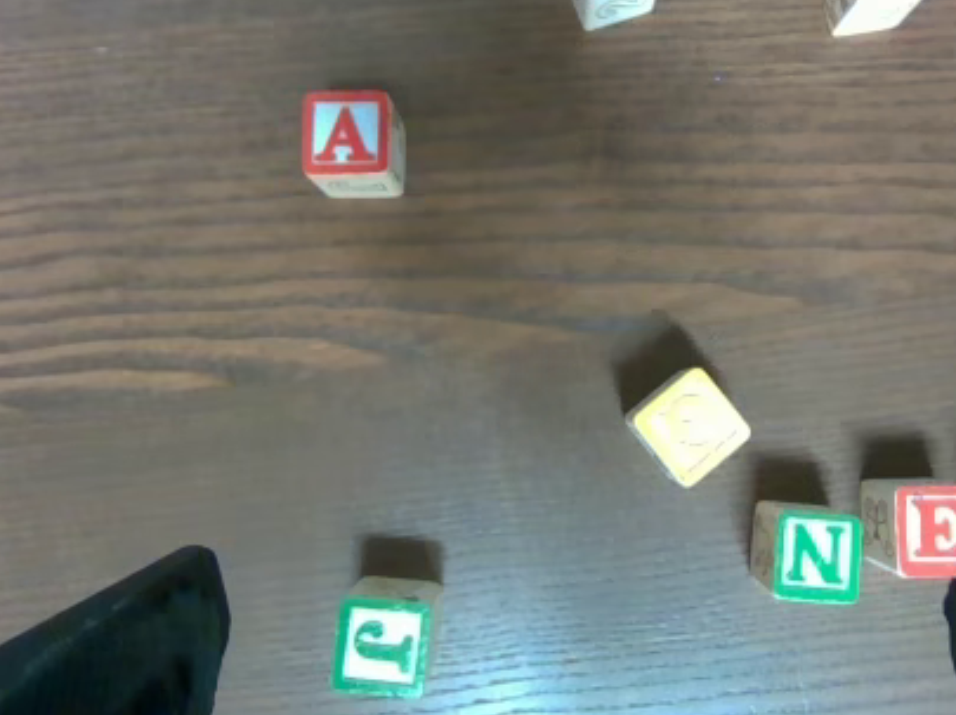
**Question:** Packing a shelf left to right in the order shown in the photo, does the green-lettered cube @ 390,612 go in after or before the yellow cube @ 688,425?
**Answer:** before

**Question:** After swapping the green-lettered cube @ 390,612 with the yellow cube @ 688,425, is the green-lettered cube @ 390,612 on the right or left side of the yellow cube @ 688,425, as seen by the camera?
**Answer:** right

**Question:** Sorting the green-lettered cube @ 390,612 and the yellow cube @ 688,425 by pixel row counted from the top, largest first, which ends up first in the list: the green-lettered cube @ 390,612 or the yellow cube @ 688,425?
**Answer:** the green-lettered cube

